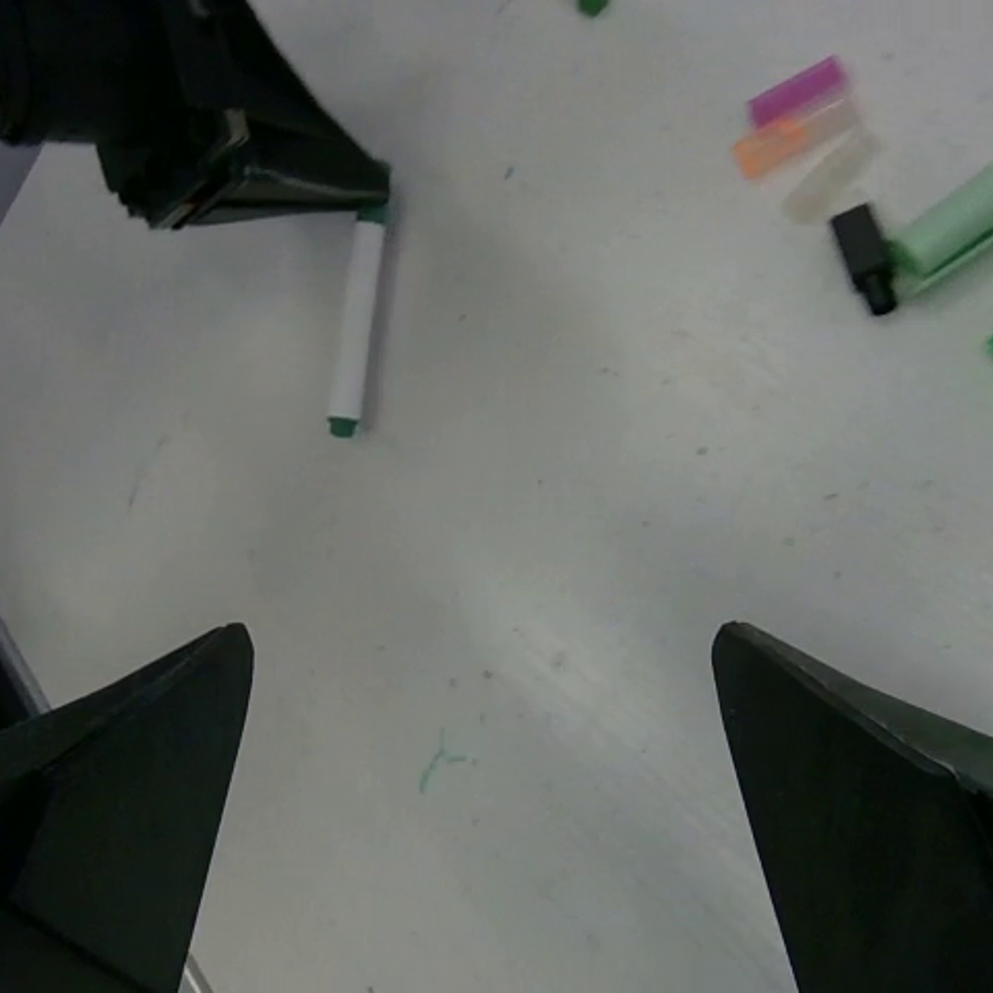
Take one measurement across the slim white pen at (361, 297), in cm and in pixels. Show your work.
Physical size ≈ 10.1 cm
Endpoints: (342, 437), (374, 208)
Size in the image = √((374 - 342)² + (437 - 208)²) = 231 px
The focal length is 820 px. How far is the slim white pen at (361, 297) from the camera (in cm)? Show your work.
Depth = focal length · physical size / size in the image = 820 · 10.1 / 231 = 35.9 cm
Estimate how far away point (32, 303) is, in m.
0.508
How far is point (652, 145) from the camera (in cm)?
30.6
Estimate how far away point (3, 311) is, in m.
0.524
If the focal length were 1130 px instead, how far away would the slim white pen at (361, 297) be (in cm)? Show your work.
Depth = focal length · physical size / size in the image = 1130 · 10.1 / 231 = 49.4 cm
